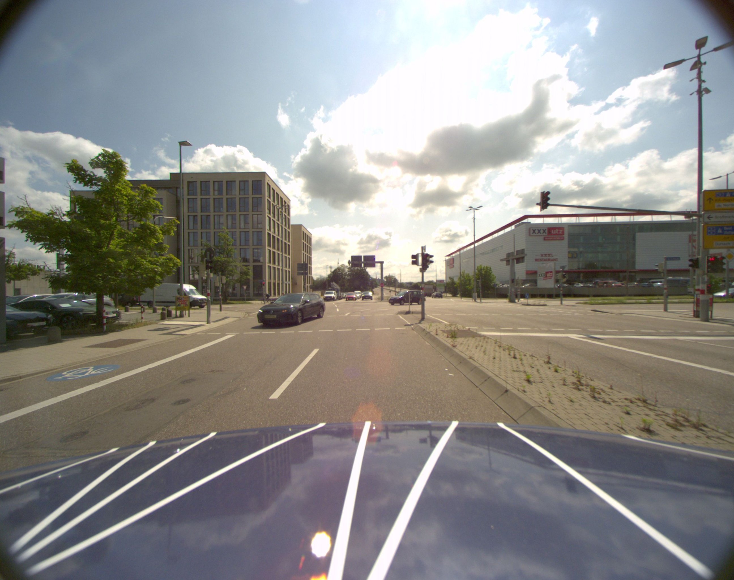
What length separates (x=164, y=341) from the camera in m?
8.89

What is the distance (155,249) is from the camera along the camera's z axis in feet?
38.3

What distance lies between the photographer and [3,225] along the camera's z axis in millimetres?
8093

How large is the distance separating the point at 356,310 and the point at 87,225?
1529 centimetres

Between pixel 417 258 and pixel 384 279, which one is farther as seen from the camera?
pixel 384 279

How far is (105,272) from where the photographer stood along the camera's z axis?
9421 millimetres

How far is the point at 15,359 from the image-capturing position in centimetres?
645

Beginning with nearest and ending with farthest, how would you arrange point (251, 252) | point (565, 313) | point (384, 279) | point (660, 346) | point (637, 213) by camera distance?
point (660, 346) < point (637, 213) < point (565, 313) < point (384, 279) < point (251, 252)

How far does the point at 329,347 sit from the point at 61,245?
1106 cm

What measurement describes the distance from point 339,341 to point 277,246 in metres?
55.8

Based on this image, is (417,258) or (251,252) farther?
(251,252)

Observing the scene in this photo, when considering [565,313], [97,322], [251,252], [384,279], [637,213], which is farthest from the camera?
[251,252]

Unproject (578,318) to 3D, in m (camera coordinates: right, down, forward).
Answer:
(11.75, 1.41, 14.38)

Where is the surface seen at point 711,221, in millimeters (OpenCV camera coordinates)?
(16347, -3383, 12273)

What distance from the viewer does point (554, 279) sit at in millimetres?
43291

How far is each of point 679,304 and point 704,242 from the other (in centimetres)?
1588

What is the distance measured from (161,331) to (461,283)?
70.3m

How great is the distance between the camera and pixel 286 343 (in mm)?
8259

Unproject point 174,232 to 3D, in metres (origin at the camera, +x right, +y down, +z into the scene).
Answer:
(-9.50, -2.94, 12.60)

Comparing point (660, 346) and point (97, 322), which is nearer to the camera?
point (660, 346)

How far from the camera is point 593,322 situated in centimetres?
1262

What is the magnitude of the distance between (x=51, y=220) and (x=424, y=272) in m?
14.3

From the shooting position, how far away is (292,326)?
39.5ft
